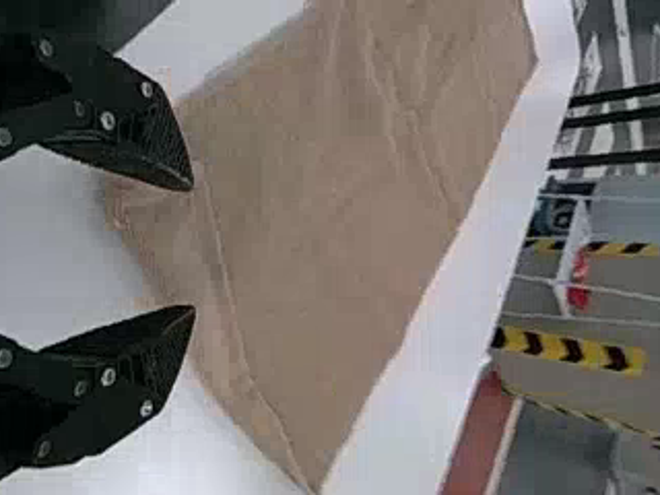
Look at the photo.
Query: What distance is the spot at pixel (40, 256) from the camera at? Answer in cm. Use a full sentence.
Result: The distance from the camera to the spot at pixel (40, 256) is 26 cm.
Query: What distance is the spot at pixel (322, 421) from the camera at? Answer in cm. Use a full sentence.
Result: The distance from the camera to the spot at pixel (322, 421) is 42 cm.
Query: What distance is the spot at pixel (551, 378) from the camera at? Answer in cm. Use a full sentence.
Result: The distance from the camera to the spot at pixel (551, 378) is 238 cm.
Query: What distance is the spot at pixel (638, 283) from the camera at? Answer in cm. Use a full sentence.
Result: The distance from the camera to the spot at pixel (638, 283) is 213 cm.
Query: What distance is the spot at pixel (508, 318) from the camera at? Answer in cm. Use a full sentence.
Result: The distance from the camera to the spot at pixel (508, 318) is 239 cm.
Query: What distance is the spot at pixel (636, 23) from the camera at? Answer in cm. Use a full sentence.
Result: The distance from the camera to the spot at pixel (636, 23) is 507 cm.
